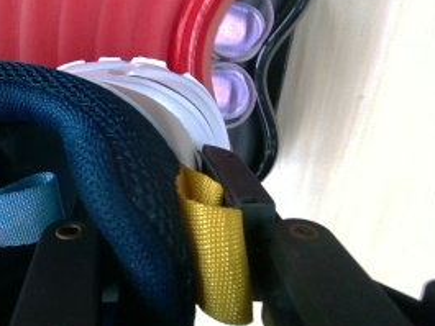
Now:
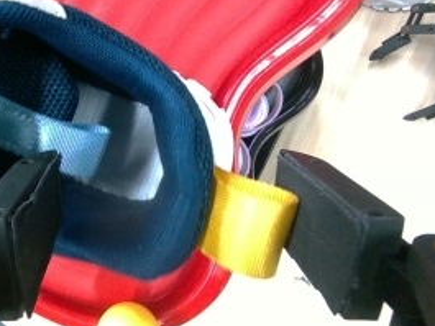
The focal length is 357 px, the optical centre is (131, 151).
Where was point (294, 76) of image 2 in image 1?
out of view
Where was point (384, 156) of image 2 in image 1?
[417, 29]
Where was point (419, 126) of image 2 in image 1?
out of view
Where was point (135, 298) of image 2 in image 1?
hidden
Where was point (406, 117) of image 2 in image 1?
out of view
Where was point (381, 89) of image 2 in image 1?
out of view
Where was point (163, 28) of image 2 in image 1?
out of view
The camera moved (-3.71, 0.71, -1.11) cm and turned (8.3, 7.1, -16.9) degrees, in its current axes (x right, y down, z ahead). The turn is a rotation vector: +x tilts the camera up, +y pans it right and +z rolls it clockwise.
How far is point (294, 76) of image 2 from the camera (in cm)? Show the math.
Match in image 1: out of view, so can't triangulate
Depth by eye: about 37.3 cm
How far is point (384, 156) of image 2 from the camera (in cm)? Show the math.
Match in image 1: (417, 29)
Lens distortion: small
Corrected for the turn = (417, 29) rotated by (-8.3, -7.1, 16.9) degrees = (359, 163)
Parallax in x = 359 - 384 = -25 px
Pixels from centre = 359 - 131 = 228 px
Depth = (focal length * move right - pixels from centre * move ahead) / parallax = (357 * (-3.71) - 228 * (-1.11)) / (-25) = (-1324.47 - (-253.08)) / (-25) = -1071.39 / (-25) = 42.9 cm
